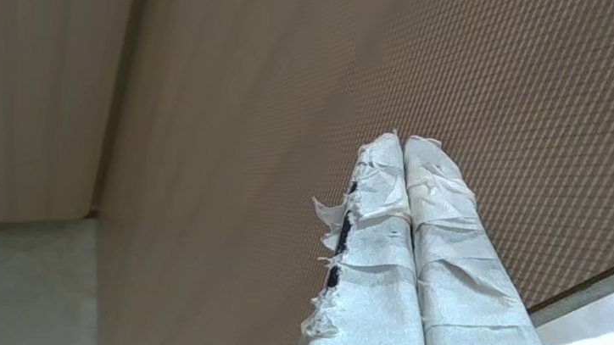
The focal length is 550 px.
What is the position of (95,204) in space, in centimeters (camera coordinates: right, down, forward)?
(-30.3, 4.7, 82.7)

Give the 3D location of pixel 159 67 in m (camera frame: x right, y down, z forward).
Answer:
(-0.128, -0.092, 0.500)

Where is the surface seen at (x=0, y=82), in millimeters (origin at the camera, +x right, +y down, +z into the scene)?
(-304, -90, 581)

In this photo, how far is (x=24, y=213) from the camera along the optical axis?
803mm

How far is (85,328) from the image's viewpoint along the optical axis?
0.83m

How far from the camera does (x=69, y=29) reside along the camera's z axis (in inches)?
21.17

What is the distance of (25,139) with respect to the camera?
26.24 inches

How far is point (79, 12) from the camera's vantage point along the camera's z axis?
524 mm

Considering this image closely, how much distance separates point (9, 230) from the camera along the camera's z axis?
86.0 cm

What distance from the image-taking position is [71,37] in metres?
0.55

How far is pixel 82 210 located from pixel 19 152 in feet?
0.54

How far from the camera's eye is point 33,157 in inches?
27.51

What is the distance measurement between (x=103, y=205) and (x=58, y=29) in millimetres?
319

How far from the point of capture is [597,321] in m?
1.23
